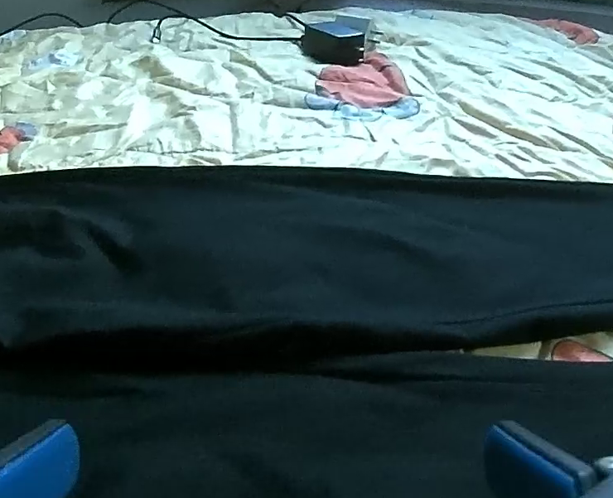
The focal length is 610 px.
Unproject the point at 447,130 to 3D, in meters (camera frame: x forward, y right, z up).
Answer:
(0.503, 0.118, 0.100)

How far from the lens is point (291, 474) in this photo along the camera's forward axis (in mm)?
232

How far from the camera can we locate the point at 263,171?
1.373ft

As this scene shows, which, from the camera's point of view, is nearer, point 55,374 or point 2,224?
point 55,374

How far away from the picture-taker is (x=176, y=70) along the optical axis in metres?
0.61

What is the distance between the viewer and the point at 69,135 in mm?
487

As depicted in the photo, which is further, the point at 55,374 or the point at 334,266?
the point at 334,266

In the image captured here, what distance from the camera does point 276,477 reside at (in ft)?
0.75

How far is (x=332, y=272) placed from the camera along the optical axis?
0.34 meters

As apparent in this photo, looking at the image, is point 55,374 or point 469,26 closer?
point 55,374

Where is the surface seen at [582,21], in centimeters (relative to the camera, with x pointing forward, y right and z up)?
(118.2, 60.1, 49.5)

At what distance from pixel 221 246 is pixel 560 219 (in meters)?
0.22

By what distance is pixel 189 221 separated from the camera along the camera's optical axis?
14.82 inches

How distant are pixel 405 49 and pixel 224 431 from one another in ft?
1.85

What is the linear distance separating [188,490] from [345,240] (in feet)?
0.61

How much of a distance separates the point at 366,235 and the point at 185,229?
0.359 ft

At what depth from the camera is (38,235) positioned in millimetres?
352
